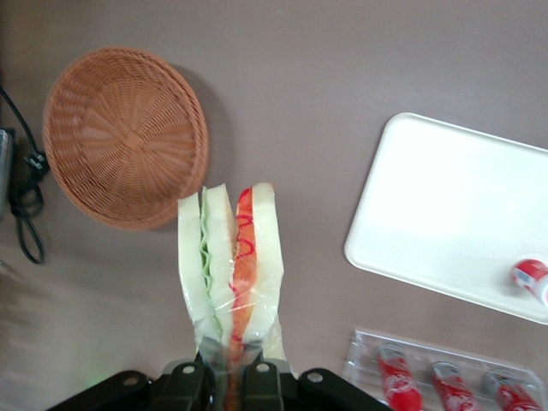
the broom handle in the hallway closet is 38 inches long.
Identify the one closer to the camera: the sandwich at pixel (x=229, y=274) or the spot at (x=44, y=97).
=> sandwich at pixel (x=229, y=274)
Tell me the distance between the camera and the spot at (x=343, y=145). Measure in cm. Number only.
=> 54.1
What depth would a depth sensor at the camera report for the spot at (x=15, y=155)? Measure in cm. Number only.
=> 62.4
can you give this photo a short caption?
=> gripper holding a wrapped sandwich over a table
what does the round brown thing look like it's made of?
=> woven wicker or rattan
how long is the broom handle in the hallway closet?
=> the broom handle is 38 inches long.
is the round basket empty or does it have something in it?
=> it's empty
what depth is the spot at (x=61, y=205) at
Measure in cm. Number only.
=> 63.4
